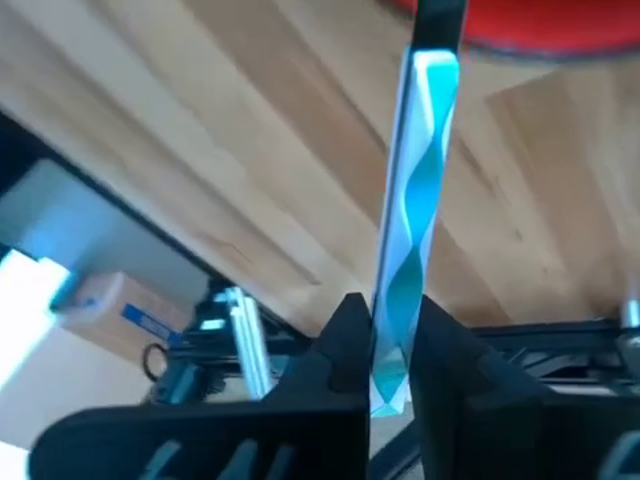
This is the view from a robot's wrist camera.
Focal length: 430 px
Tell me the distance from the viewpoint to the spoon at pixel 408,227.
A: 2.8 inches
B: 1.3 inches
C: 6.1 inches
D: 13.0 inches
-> A
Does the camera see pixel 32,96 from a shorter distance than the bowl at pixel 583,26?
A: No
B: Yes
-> A
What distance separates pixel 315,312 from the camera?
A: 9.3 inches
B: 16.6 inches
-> B
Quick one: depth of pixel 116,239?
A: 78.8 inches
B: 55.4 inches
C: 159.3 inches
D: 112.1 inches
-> D
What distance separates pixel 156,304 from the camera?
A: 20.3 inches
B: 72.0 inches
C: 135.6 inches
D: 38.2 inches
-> C
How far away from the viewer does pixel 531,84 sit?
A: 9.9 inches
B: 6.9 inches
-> B
